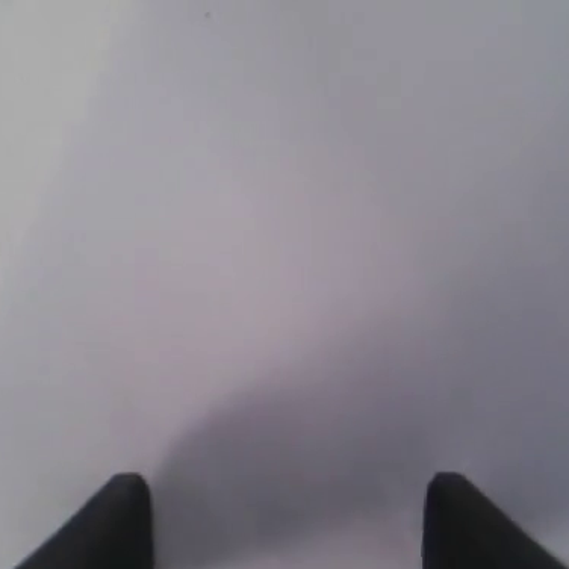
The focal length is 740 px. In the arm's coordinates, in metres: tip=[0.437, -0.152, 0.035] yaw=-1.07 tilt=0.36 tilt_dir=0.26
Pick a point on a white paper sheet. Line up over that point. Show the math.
White paper sheet: pixel (345, 256)
Spot straight below the gripper: (283, 516)
Offset right in the picture ≈ 0.011 m
Offset up in the picture ≈ 0.045 m
Picture right, in the arm's axes = (cos(yaw), sin(yaw)) = (cos(-1.07), sin(-1.07)) = (0.480, -0.877)
Picture up, in the arm's axes = (-sin(yaw), cos(yaw)) = (0.877, 0.480)
Move = offset right · picture right + offset up · picture up = 0.011 · (0.480, -0.877) + 0.045 · (0.877, 0.480) = (0.045, 0.012) m
Goal = tip + move = (0.437, -0.152) + (0.045, 0.012) = (0.482, -0.140) m
Distance to move = √(0.045² + 0.012²) = 0.047 m
Lined up before moving (within 0.02 m)? 0.047 ≥ 0.02, so no
